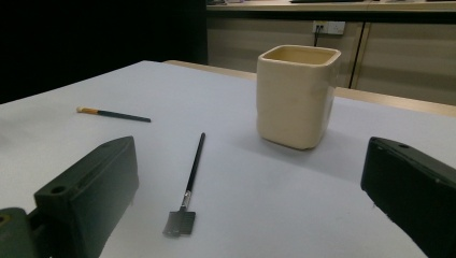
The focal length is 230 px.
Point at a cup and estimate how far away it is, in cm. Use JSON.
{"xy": [297, 68], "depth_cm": 24.0}
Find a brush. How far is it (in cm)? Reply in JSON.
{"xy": [181, 217], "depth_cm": 21.4}
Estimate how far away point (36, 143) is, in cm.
33.9
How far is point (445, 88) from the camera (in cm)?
115.3
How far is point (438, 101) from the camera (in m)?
1.19
